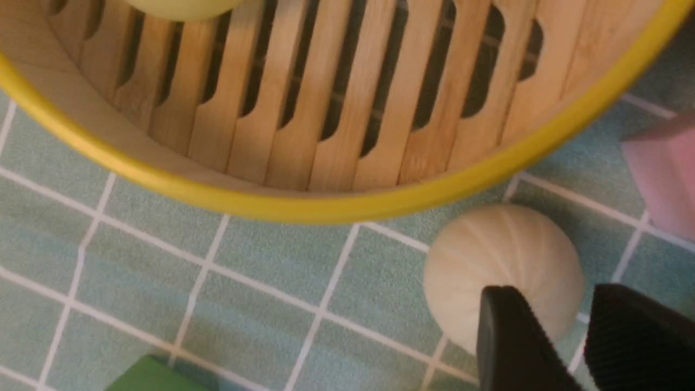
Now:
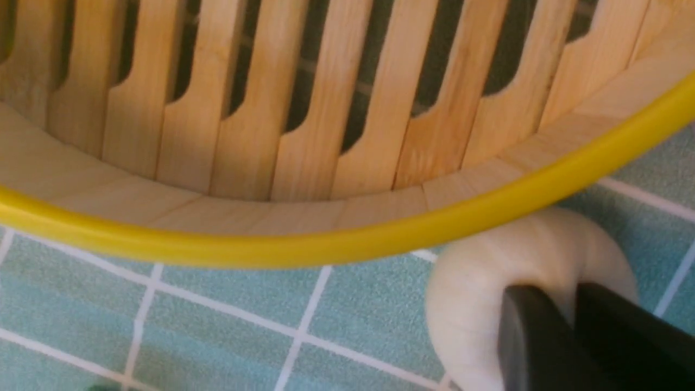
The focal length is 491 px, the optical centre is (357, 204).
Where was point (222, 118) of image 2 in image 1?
[277, 129]
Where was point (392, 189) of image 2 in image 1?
[397, 184]
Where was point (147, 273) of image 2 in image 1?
[203, 256]
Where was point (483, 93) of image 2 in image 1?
[461, 116]
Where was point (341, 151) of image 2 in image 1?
[360, 155]
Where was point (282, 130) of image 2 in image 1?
[319, 139]
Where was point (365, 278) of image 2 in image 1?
[374, 265]
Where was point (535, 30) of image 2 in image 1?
[497, 73]
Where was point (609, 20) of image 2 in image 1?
[547, 67]
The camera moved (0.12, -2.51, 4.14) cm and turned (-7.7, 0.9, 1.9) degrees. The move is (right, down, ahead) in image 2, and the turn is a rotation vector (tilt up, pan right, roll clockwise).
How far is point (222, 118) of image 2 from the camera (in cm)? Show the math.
In image 1: (277, 129)
Lens distortion: small
Without the rotation = (277, 129) rotated by (7.7, -0.9, -1.9) degrees = (263, 62)
Shift in y = 62 - 118 = -56 px
Pixels from centre = 62 - 204 = -142 px
Depth = (focal length * move down - pixels from centre * move ahead) / shift = (491 * (-2.51) - (-142) * 4.14) / (-56) = (-1232.41 - (-587.88)) / (-56) = -644.53 / (-56) = 11.5 cm
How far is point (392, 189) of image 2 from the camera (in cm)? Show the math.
In image 1: (397, 184)
Lens distortion: small
Without the rotation = (397, 184) rotated by (7.7, -0.9, -1.9) degrees = (388, 116)
Shift in y = 116 - 189 = -73 px
Pixels from centre = 116 - 204 = -88 px
Depth = (focal length * move down - pixels from centre * move ahead) / shift = (491 * (-2.51) - (-88) * 4.14) / (-73) = (-1232.41 - (-364.32)) / (-73) = -868.09 / (-73) = 11.9 cm
